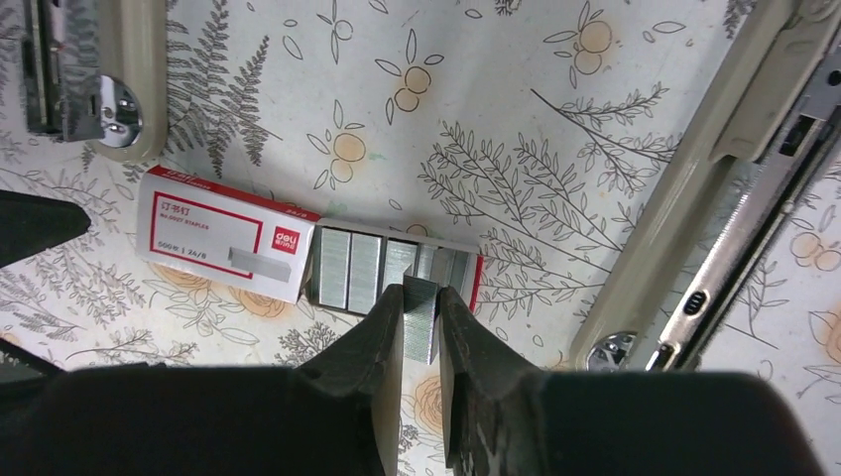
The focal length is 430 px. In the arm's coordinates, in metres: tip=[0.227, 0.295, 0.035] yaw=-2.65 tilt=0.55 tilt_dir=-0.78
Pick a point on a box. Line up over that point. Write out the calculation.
Box: pixel (220, 233)
Where the gripper would land: (422, 295)
Error right in the picture ≈ -0.084 m
Error up in the picture ≈ 0.014 m
Picture right, in the arm's axes = (cos(yaw), sin(yaw)) = (cos(-2.65), sin(-2.65)) = (-0.882, -0.472)
Picture up, in the arm's axes = (-sin(yaw), cos(yaw)) = (0.472, -0.882)
Move = error right × picture right + error up × picture up = -0.084 × (-0.882, -0.472) + 0.014 × (0.472, -0.882) = (0.081, 0.027) m
New position = tip + move = (0.227, 0.295) + (0.081, 0.027) = (0.308, 0.322) m
Length of the move = √(0.081² + 0.027²) = 0.085 m
Lined up before moving (within 0.02 m)? 0.085 ≥ 0.02, so no
